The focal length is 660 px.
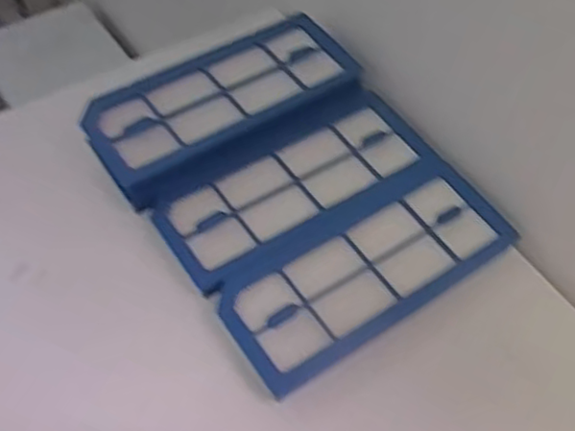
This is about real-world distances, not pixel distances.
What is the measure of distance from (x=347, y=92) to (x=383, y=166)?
0.243ft

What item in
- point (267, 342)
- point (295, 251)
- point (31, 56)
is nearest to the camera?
point (267, 342)

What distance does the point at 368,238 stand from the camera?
1.503 feet

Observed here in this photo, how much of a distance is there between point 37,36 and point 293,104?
25.68 inches

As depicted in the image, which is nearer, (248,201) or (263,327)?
(263,327)

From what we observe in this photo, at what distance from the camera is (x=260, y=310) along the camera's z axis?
1.386 feet

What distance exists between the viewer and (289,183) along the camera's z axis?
1.592ft

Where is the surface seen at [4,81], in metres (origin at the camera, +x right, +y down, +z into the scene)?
(-0.406, -0.192, 1.015)

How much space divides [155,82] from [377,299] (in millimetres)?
243

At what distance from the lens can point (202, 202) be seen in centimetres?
47.5

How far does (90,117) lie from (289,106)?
145 millimetres

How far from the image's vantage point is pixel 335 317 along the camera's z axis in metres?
0.419

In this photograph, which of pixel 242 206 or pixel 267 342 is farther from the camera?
pixel 242 206

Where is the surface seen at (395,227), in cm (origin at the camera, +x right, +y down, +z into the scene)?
(7.7, 0.8, 46.4)

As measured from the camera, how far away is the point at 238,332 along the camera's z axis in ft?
1.360

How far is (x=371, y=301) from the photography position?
428mm

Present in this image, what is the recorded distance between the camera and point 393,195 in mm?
480

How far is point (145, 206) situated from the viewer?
1.586 feet

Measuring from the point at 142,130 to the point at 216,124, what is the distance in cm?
5.2

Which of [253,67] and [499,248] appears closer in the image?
[499,248]

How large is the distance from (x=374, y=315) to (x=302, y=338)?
50mm

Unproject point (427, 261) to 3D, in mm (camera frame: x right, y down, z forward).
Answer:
(98, 32, 446)

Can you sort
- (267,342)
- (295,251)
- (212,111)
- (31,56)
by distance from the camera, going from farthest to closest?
(31,56)
(212,111)
(295,251)
(267,342)
